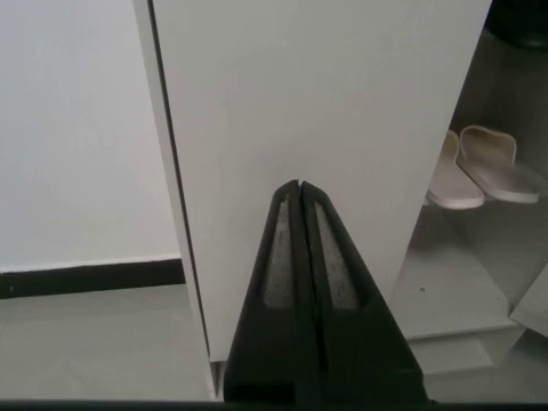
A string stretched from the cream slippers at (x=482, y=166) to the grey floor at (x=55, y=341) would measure 779 millimetres.
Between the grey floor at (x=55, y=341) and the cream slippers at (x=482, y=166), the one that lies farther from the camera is the grey floor.
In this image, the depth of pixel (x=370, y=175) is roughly 368 millimetres.
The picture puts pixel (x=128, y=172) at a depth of 624 millimetres.
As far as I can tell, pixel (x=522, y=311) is 568 millimetres from the camera.
